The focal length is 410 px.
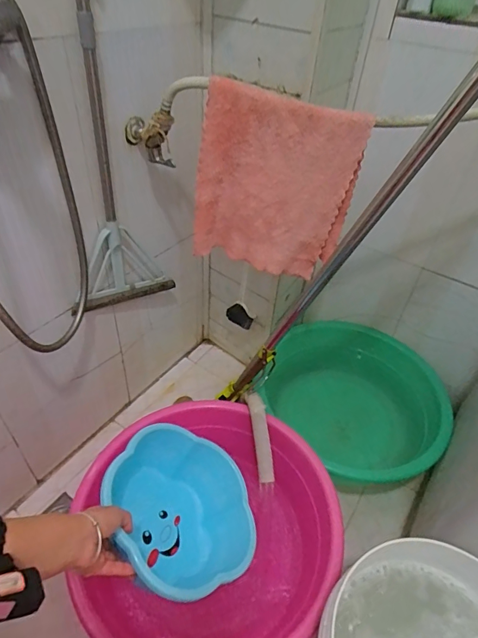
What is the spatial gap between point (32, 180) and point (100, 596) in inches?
28.76

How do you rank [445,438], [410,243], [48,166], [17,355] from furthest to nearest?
1. [410,243]
2. [445,438]
3. [17,355]
4. [48,166]

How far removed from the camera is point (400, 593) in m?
0.618

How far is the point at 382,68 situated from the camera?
2.788 ft

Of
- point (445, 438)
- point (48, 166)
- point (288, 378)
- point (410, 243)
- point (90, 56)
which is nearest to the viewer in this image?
point (90, 56)

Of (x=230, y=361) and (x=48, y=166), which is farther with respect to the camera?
(x=230, y=361)

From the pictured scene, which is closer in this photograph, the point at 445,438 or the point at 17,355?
the point at 17,355

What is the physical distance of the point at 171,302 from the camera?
113.7cm

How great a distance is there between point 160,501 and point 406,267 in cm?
80.3

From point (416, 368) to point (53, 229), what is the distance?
0.929 meters

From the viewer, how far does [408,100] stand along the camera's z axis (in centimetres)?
85.8

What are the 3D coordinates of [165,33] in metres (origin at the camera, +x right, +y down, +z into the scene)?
(-0.139, -0.545, 0.776)

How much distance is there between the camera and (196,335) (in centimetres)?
130.5

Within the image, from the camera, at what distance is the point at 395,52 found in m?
0.826

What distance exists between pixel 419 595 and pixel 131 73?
3.383 ft

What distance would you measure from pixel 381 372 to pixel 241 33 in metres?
0.869

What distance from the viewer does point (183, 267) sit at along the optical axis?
1.101 metres

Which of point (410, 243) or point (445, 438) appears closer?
point (445, 438)

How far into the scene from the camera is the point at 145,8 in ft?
2.282

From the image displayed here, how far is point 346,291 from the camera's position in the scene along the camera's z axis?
1169mm

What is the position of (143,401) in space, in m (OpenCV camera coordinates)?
(-0.281, 0.243, 1.193)

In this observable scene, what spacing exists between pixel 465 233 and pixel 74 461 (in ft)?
3.633

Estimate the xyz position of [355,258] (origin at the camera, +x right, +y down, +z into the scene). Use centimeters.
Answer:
(31.7, -16.5, 110.8)
